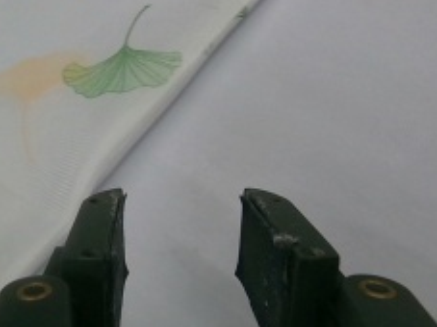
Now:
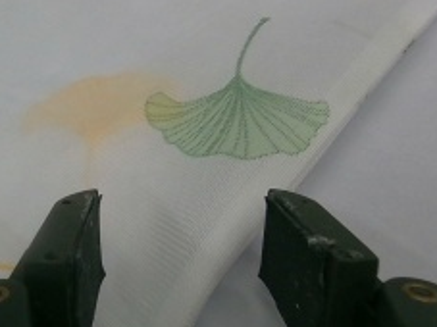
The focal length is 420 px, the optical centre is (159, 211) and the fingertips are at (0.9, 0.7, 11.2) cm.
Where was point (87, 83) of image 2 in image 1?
[24, 63]
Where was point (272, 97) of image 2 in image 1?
[144, 53]
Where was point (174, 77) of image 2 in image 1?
[83, 52]
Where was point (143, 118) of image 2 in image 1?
[61, 80]
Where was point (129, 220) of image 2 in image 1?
[47, 149]
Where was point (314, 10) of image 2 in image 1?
out of view
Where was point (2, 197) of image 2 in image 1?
out of view
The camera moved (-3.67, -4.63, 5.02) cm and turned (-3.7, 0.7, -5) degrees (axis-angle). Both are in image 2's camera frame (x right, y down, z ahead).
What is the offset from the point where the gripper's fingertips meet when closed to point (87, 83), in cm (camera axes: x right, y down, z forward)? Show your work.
Same point in image 1: (24, 63)
Lens distortion: small
Corrected for the turn = (24, 63) rotated by (3.7, -0.7, 5) degrees = (30, 19)
Disparity in y = 19 - 83 = -64 px
Pixels from centre = 19 - 211 = -192 px
Depth = (focal length × move down - pixels from centre × move ahead) / disparity = (420 × (-4.63) - (-192) × 5.02) / (-64) = (-1944.6 - (-963.84)) / (-64) = -980.76 / (-64) = 15.3 cm
Right of the camera = (x - centre x) × depth / focal length = (87 - 159) × 15.3 / 420 = -2.6 cm
Down from the camera = (y - centre y) × depth / focal length = (83 - 211) × 15.3 / 420 = -4.7 cm
Offset = (right, down, depth) - fingertips = (-2.6, -4.7, 15.3) - (0.9, 0.7, 11.2) = (-3.5, -5.4, 4.1) cm
If I closed now, would that point be between the fingertips? no
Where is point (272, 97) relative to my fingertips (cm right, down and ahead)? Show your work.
Same point in image 1: (144, 53)
Lens distortion: small
Corrected for the turn = (144, 53) rotated by (3.7, -0.7, 5) degrees = (154, 20)
Disparity in x = 154 - 272 = -118 px
Pixels from centre = 154 - 159 = -5 px
Depth = (focal length × move right - pixels from centre × move ahead) / disparity = (420 × (-3.67) - (-5) × 5.02) / (-118) = (-1541.4 - (-25.1)) / (-118) = -1516.3 / (-118) = 12.8 cm
Right of the camera = (x - centre x) × depth / focal length = (272 - 159) × 12.8 / 420 = 3.4 cm
Down from the camera = (y - centre y) × depth / focal length = (97 - 211) × 12.8 / 420 = -3.5 cm
Offset = (right, down, depth) - fingertips = (3.4, -3.5, 12.8) - (0.9, 0.7, 11.2) = (2.5, -4.2, 1.6) cm
If I closed now, would that point be between the fingertips? no
